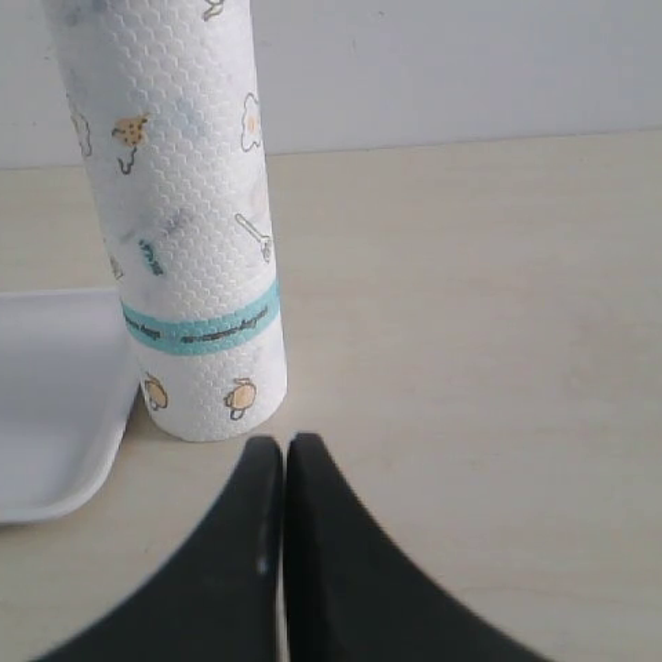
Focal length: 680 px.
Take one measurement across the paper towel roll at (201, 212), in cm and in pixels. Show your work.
Real size ~ 7.6 cm
Endpoints: (100, 223), (268, 205)
Apparent size = sqrt((268 - 100)**2 + (223 - 205)**2) = 169 px
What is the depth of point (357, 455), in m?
0.345
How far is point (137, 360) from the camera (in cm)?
35.7
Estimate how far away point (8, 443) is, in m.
0.376
